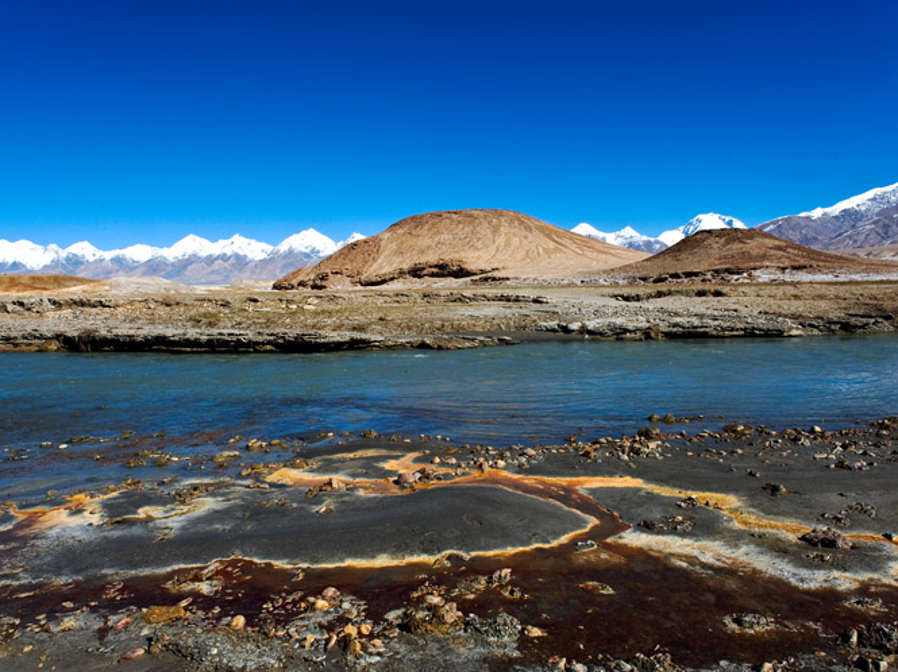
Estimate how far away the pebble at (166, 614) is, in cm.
400.0
